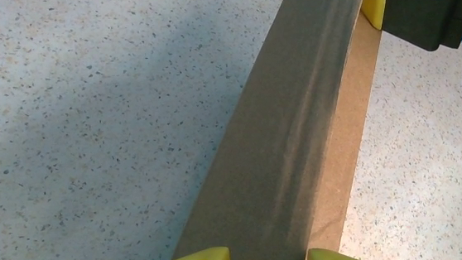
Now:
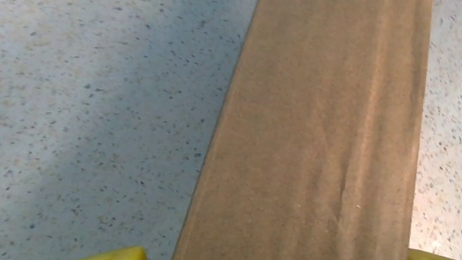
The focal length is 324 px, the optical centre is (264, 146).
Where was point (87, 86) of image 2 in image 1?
[89, 67]
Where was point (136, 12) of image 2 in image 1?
[146, 20]
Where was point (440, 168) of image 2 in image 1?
[354, 207]
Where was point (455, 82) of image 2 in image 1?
[378, 147]
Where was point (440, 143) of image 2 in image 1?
[358, 189]
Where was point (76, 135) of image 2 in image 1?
[68, 104]
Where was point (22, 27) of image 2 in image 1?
[42, 0]
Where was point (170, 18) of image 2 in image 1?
[174, 34]
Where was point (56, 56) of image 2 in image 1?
[67, 34]
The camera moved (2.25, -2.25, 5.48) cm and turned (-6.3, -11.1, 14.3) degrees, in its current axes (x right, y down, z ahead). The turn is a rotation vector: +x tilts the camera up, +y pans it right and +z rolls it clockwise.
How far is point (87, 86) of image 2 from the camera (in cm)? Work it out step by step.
Same point in image 1: (89, 67)
Lens distortion: small
With the camera's turn undone = (89, 67) rotated by (6.3, 11.1, -14.3) degrees = (143, 73)
Parallax in x = 143 − 87 = 56 px
Pixels from centre = 143 − 264 = -121 px
Depth = (focal length × move right − pixels from centre × move ahead) / parallax = (324 × 2.25 − (-121) × 5.48) / 56 = (729 − (-663.08)) / 56 = 1392.08 / 56 = 24.9 cm
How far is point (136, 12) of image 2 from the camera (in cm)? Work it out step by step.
Same point in image 1: (146, 20)
Lens distortion: small
With the camera's turn undone = (146, 20) rotated by (6.3, 11.1, -14.3) degrees = (178, 12)
Parallax in x = 178 − 136 = 42 px
Pixels from centre = 178 − 264 = -86 px
Depth = (focal length × move right − pixels from centre × move ahead) / parallax = (324 × 2.25 − (-86) × 5.48) / 42 = (729 − (-471.28)) / 42 = 1200.28 / 42 = 28.6 cm
